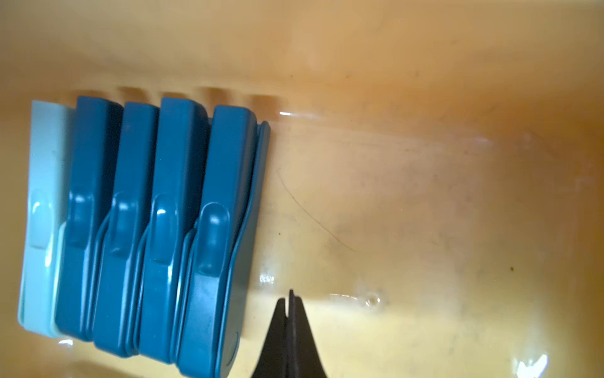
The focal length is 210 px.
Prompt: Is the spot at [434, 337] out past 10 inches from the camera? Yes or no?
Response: No

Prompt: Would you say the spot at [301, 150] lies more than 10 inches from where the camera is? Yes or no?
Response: No

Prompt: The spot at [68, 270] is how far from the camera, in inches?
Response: 5.0 inches

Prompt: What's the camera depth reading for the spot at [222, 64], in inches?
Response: 4.3 inches

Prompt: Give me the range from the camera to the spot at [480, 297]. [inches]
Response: 4.9 inches

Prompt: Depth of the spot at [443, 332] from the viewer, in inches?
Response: 5.1 inches

